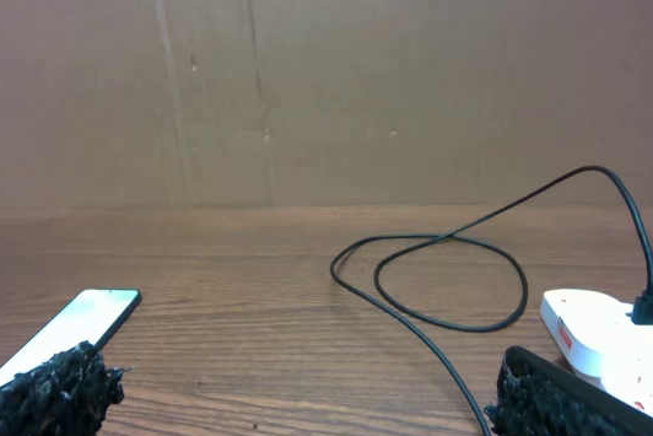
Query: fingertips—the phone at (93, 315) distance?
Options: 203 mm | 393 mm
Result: 393 mm
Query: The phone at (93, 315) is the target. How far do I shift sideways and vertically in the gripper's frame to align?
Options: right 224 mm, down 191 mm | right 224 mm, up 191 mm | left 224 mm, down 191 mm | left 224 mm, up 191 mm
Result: left 224 mm, down 191 mm
